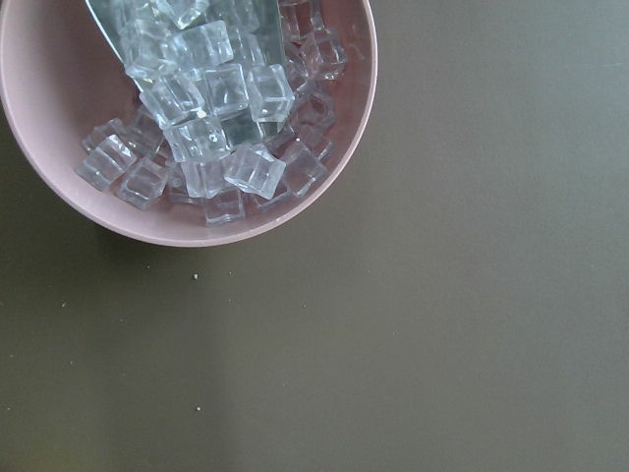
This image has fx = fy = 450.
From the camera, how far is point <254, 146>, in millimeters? 264 millimeters.
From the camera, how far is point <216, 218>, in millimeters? 283 millimeters.
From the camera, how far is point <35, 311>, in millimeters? 335 millimeters.
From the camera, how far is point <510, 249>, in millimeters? 349 millimeters.
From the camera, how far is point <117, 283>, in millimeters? 337 millimeters.
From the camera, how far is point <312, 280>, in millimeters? 343 millimeters.
